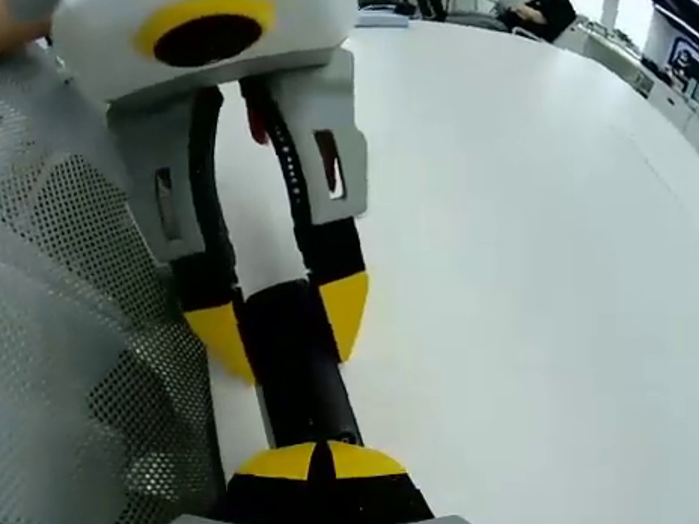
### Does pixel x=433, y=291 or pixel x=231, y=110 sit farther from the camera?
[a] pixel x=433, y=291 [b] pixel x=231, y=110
[b]

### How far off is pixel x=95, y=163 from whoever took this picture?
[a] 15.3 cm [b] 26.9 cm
[a]

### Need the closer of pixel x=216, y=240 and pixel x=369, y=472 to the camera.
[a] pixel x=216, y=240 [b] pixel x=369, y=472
[b]

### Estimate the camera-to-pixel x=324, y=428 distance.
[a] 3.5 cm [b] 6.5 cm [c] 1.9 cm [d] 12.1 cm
[d]

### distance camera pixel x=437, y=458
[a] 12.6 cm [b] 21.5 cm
[a]

